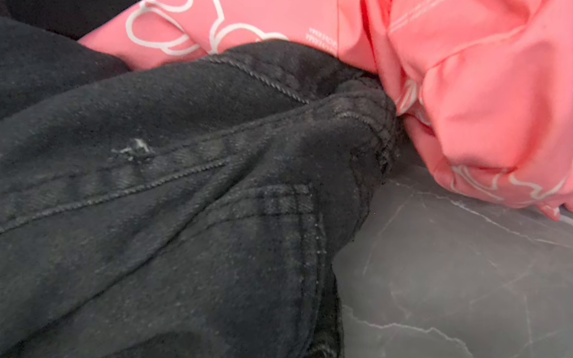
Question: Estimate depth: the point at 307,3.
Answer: 15.9 cm or so.

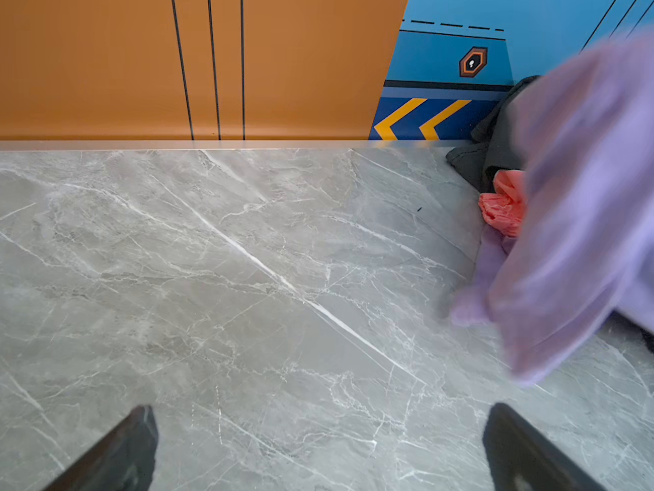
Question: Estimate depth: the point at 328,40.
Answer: 42.4 cm or so.

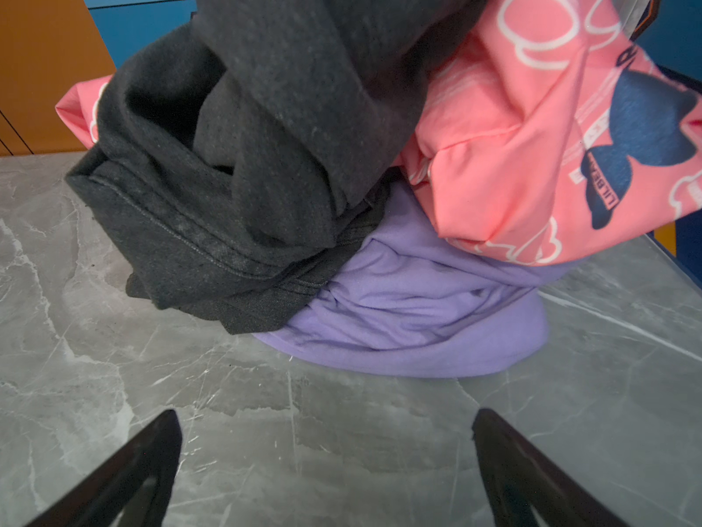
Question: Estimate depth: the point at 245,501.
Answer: 14.3 cm or so.

